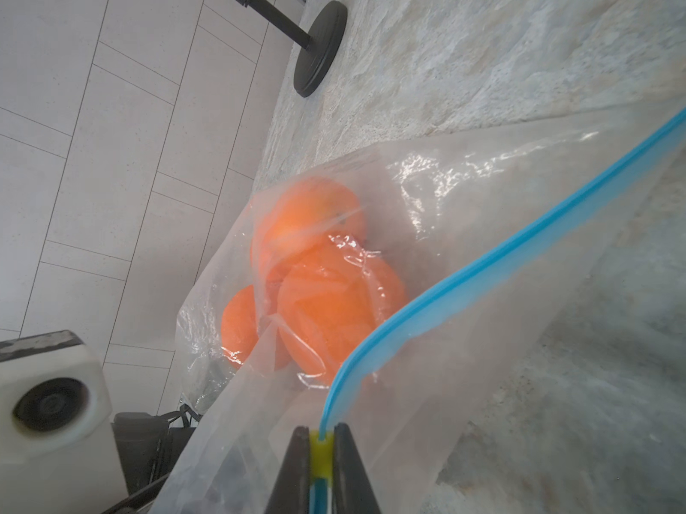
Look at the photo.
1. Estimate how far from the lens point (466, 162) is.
Estimated at 19.3 cm.
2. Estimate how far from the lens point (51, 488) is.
Estimated at 10.5 cm.
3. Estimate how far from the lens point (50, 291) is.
Estimated at 49.0 cm.
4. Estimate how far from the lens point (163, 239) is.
Estimated at 57.9 cm.
